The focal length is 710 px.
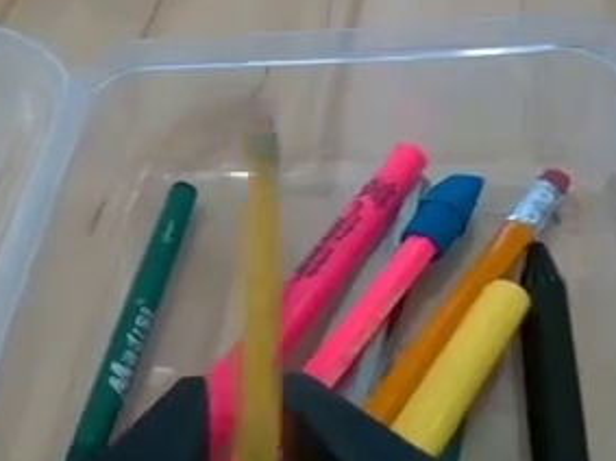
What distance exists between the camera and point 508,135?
0.648ft

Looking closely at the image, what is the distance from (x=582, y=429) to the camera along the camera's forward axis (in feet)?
0.464

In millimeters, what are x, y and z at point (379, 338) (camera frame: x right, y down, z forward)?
(15, 23, 152)

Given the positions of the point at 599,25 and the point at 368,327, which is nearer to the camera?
the point at 368,327

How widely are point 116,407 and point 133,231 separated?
0.183 ft

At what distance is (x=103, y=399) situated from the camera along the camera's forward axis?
15.0 centimetres

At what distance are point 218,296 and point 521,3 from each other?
13.2cm

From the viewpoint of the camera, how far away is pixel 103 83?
0.232 meters

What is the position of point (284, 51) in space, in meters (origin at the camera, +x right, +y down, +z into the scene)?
(-0.009, -0.057, 0.231)

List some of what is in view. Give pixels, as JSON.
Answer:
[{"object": "yellow pencil", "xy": [260, 368]}]

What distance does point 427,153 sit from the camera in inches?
7.73

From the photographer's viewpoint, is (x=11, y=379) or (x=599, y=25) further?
(x=599, y=25)

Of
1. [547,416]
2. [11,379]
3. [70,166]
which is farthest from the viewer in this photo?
[70,166]

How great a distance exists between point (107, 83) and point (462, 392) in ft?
0.512

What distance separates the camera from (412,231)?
0.165 meters

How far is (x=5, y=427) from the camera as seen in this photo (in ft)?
0.511

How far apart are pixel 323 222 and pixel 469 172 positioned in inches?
1.53

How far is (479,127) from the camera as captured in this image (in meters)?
0.200
